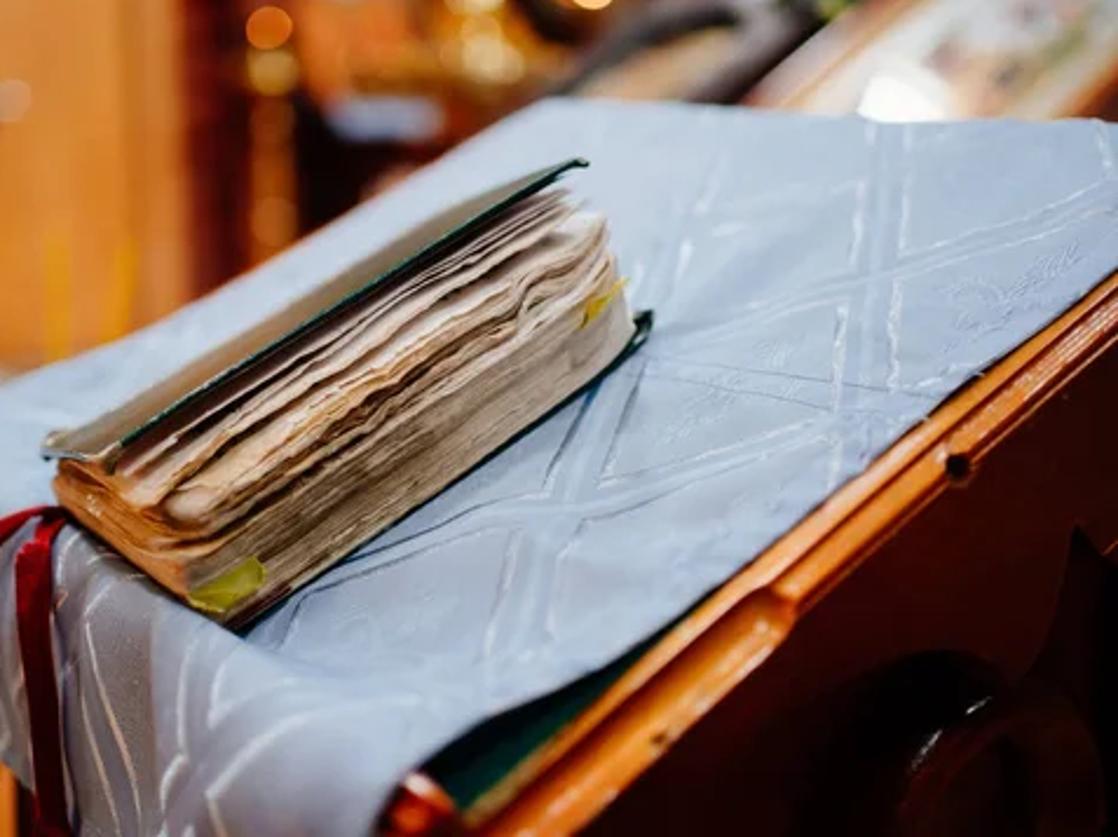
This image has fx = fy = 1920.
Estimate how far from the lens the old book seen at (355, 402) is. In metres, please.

approx. 0.502 metres

